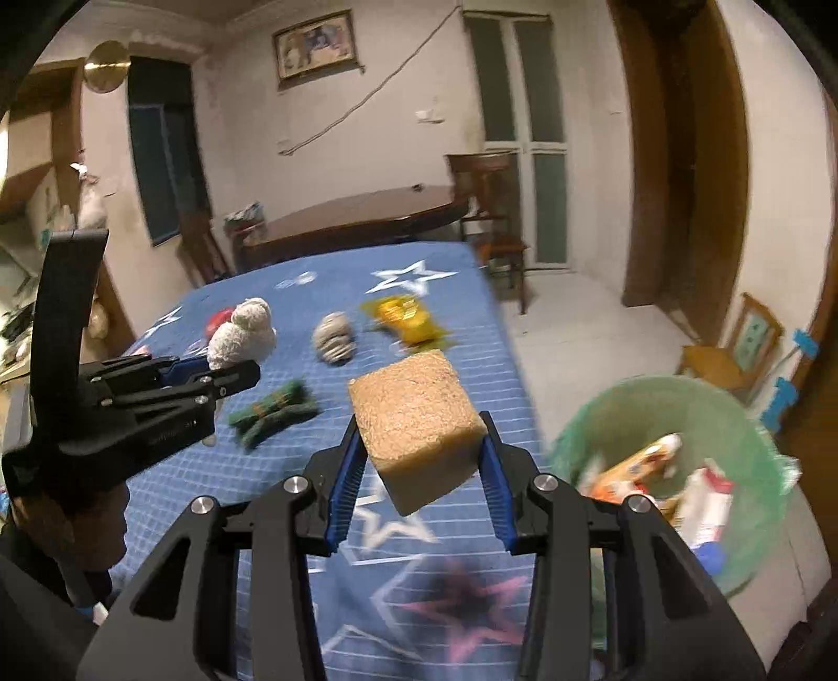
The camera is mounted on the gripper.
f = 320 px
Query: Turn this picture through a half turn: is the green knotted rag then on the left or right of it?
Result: right
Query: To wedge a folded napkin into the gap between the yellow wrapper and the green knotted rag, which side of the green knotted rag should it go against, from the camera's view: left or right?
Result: right
